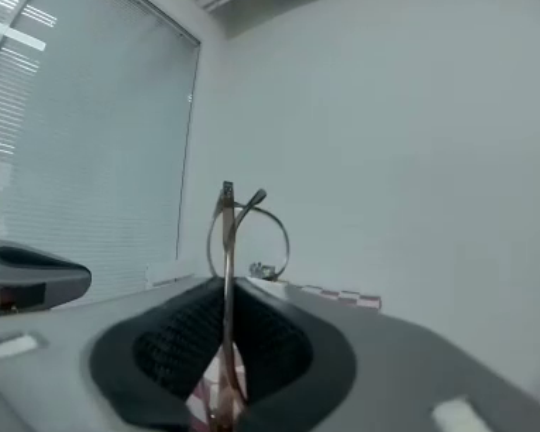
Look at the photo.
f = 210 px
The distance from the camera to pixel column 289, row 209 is 116 centimeters.
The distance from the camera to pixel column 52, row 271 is 12 centimeters.
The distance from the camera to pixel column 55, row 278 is 12 centimeters.
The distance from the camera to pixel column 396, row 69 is 88 centimeters.
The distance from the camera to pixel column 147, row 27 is 77 centimeters.
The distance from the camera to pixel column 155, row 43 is 85 centimeters.
